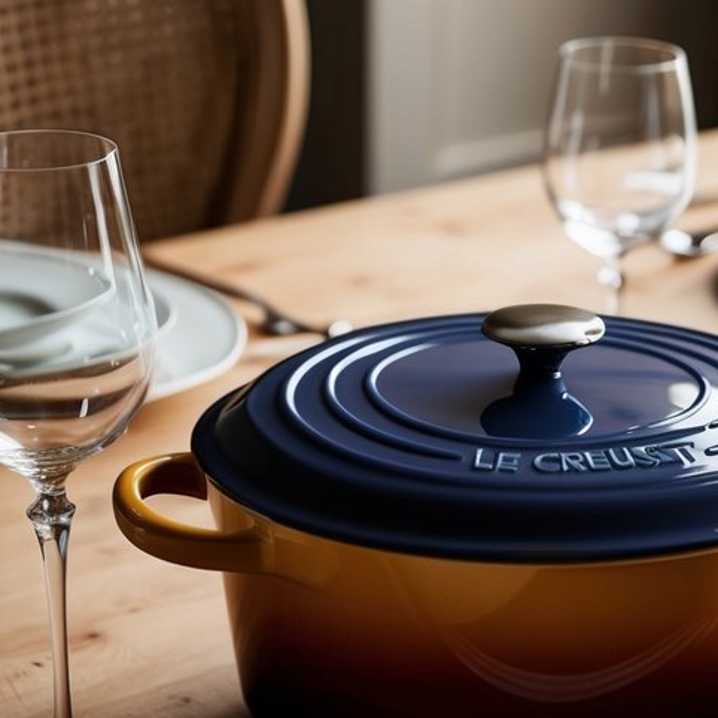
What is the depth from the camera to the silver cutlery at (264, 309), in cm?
134.1
